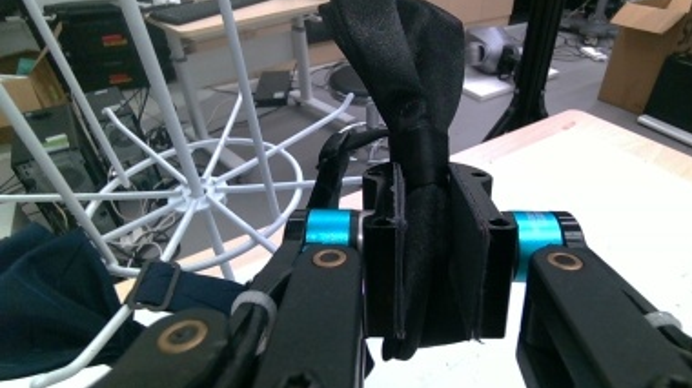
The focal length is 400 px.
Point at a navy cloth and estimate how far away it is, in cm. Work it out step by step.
Pixel: (61, 303)
Endpoints: (60, 237), (60, 367)
Size in pixels = 367 − 237 = 130 px
True size ≈ 4.4 cm
Distance = focal length × true size ÷ size in pixels = 400 × 4.4 ÷ 130 = 13.5 cm
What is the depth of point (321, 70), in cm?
259.0
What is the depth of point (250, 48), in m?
1.765
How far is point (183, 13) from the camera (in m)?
1.242
